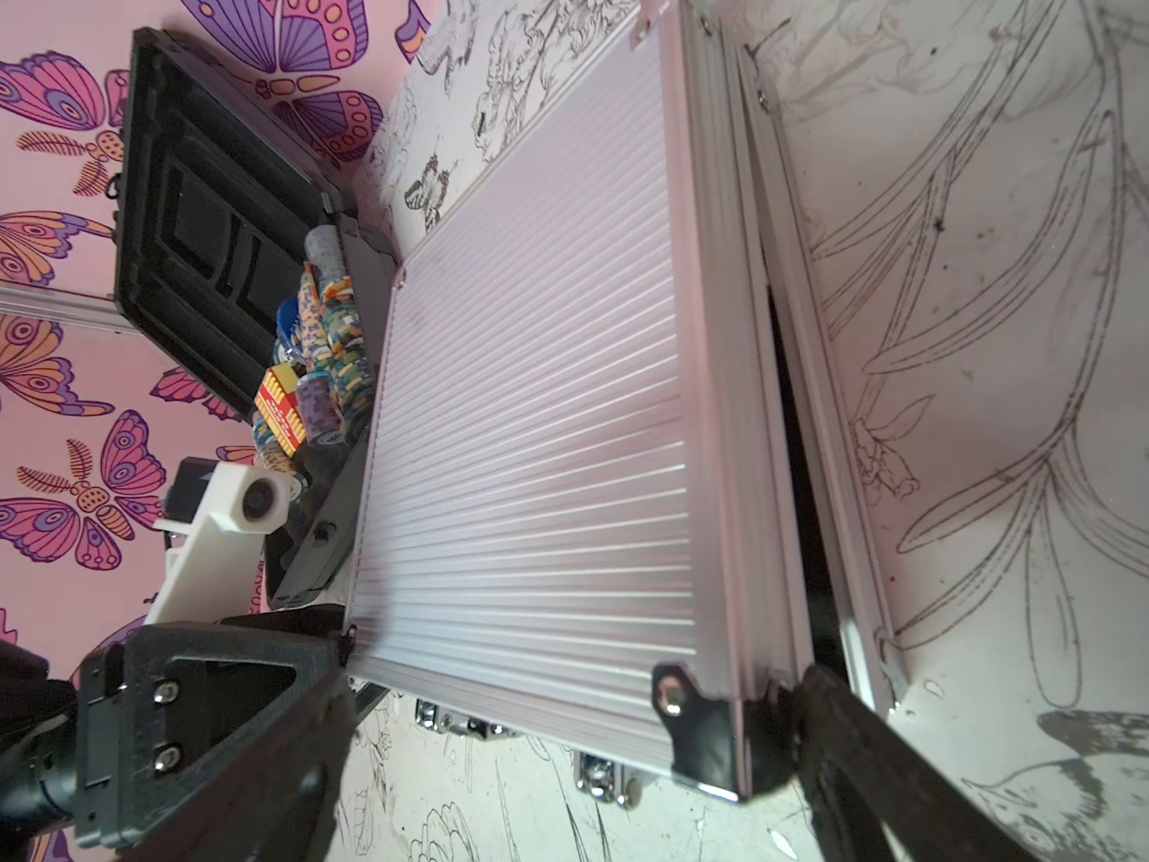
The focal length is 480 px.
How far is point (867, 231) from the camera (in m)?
0.16
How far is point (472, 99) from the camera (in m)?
0.37
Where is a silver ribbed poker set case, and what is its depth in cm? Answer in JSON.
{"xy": [580, 587], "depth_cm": 12.7}
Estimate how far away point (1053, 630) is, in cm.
12.3
